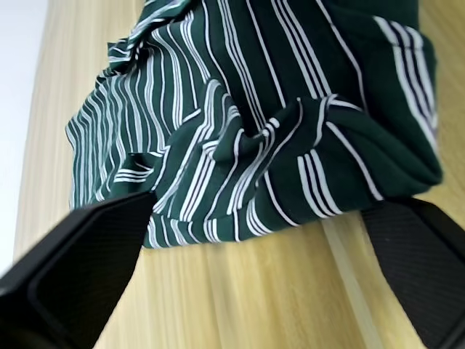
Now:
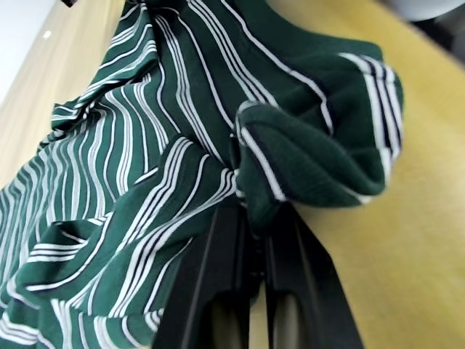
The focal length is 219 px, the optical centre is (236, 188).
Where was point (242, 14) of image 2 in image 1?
out of view
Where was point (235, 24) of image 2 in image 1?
out of view
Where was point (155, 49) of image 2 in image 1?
out of view
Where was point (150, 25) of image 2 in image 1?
out of view
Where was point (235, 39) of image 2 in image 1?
out of view
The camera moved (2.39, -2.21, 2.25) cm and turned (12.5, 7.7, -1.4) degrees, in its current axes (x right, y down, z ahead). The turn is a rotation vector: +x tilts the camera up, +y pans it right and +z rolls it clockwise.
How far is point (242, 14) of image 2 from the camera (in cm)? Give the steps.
In image 1: out of view, so can't triangulate
Estimated depth ≈ 15.4 cm
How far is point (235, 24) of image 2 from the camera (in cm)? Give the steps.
In image 1: out of view, so can't triangulate
Estimated depth ≈ 15.4 cm
